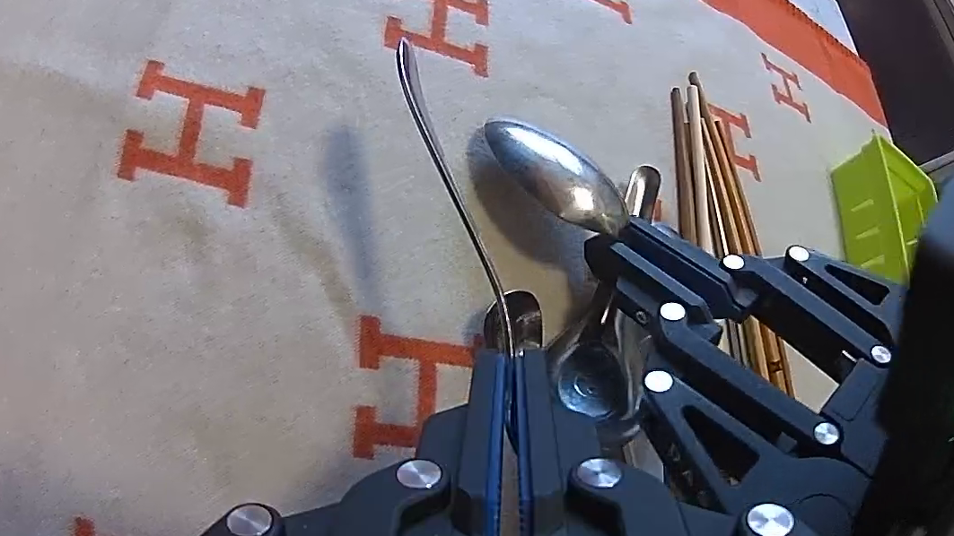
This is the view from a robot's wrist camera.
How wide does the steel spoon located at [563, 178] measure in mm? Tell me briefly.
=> Looks like 23 millimeters.
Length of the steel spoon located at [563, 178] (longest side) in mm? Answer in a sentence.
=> I make the steel spoon located at [563, 178] about 62 millimeters.
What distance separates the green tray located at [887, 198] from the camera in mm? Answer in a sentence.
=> I'd estimate 301 millimeters.
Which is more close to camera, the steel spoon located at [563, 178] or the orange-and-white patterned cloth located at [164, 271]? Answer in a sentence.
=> The orange-and-white patterned cloth is closer.
